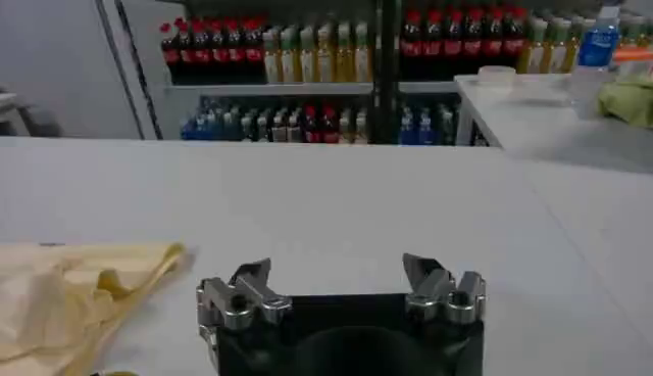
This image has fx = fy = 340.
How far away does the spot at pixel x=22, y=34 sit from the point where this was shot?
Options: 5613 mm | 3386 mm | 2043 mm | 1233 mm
2043 mm
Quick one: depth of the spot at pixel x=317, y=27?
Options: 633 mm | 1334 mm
1334 mm
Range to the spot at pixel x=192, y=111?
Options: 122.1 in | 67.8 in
67.8 in
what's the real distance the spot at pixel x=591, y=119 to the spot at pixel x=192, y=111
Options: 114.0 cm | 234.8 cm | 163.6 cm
163.6 cm
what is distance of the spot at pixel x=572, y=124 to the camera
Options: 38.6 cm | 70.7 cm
70.7 cm
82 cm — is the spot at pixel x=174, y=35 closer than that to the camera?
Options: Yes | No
No
